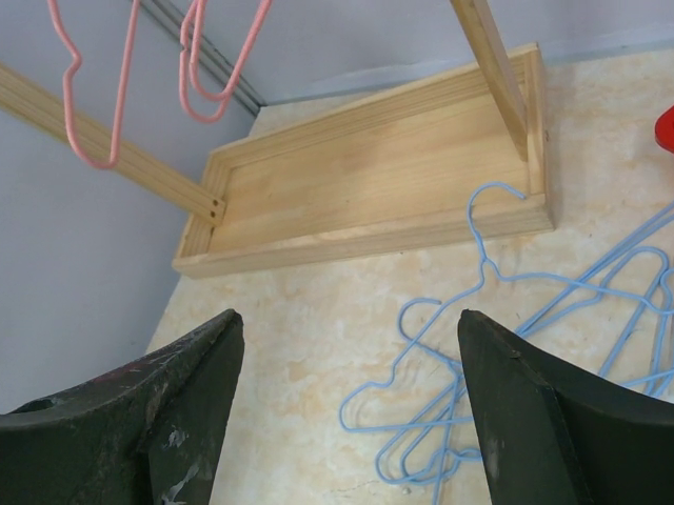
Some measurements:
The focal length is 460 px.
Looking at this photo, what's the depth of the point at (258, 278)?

69.7 cm

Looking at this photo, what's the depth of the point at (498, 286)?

48.0 cm

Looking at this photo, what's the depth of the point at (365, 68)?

76.7 cm

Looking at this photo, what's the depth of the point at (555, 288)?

44.6 cm

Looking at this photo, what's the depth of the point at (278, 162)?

78.9 cm

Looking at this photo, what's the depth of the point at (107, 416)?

7.1 cm

